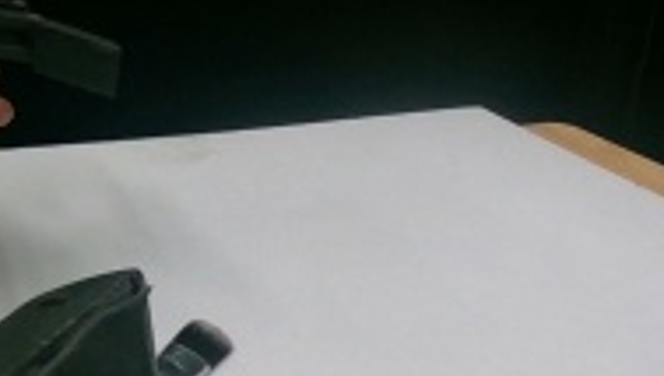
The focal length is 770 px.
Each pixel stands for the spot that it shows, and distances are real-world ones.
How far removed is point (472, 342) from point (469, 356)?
0.037 ft

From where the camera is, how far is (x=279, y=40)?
1065 millimetres

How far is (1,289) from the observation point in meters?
0.372

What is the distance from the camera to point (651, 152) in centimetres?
152.5

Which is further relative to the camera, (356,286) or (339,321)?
(356,286)

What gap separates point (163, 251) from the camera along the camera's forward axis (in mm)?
411

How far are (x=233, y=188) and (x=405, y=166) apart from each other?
120 millimetres

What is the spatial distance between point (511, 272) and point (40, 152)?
1.048ft

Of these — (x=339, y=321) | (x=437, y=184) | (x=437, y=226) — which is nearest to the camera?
(x=339, y=321)

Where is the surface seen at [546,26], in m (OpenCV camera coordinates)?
(0.402, -0.303, 1.406)

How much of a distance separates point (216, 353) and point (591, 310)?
7.04 inches

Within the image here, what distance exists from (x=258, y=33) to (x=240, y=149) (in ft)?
1.697

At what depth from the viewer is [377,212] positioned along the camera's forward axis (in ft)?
1.514

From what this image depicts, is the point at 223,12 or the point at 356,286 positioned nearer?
the point at 356,286

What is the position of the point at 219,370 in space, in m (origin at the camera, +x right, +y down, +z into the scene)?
(-0.044, 0.074, 0.314)

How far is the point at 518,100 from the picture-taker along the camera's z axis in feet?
4.674

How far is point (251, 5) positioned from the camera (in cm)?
102.5

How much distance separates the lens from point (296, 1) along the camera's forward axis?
41.92 inches

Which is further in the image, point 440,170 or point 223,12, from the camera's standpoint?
point 223,12

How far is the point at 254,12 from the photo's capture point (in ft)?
3.377

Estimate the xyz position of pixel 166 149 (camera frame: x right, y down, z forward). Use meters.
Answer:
(-0.109, -0.025, 0.549)

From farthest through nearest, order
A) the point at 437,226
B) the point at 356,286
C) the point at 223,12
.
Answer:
the point at 223,12
the point at 437,226
the point at 356,286

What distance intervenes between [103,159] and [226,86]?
0.528 meters
